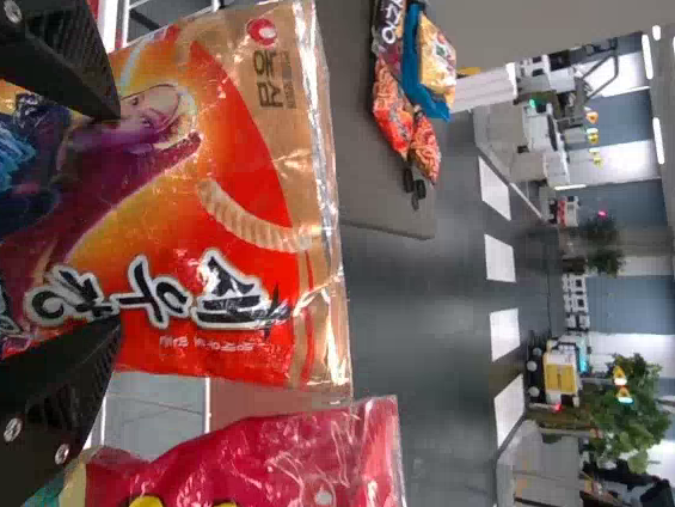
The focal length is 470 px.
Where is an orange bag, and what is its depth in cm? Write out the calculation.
Position in the image: (251, 135)
Edge pixels: (130, 47), (130, 368)
Size in pixels = 368 − 47 = 321 px
Physical size ≈ 11.7 cm
Distance = focal length × physical size ÷ size in pixels = 470 × 11.7 ÷ 321 = 17.1 cm
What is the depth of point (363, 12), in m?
1.144
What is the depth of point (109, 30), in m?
0.300
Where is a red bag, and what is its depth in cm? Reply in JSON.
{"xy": [293, 459], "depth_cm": 17.2}
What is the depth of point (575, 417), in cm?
605.1
